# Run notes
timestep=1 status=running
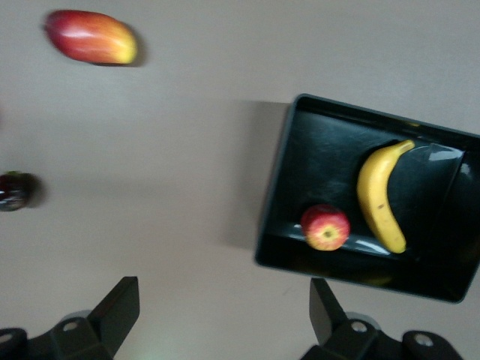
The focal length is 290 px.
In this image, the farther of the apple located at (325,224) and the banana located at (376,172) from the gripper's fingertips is the banana.
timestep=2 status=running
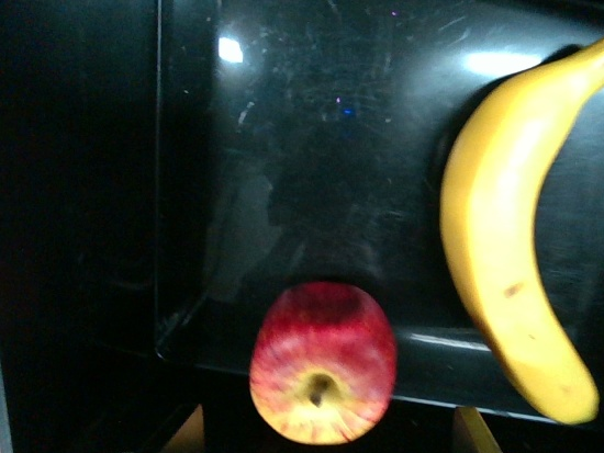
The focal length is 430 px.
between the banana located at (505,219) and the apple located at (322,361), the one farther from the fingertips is the banana.
